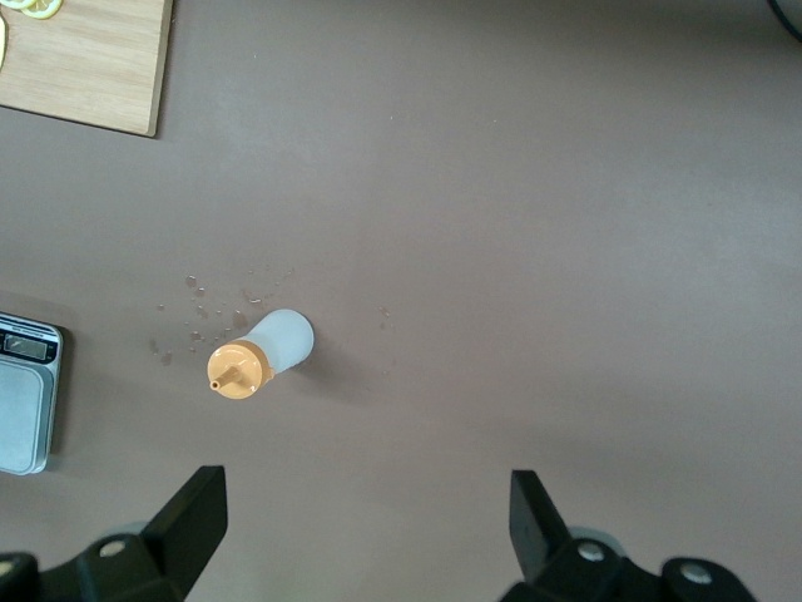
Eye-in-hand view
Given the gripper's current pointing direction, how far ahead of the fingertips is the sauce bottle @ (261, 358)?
287 mm

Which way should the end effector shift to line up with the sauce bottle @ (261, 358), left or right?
left

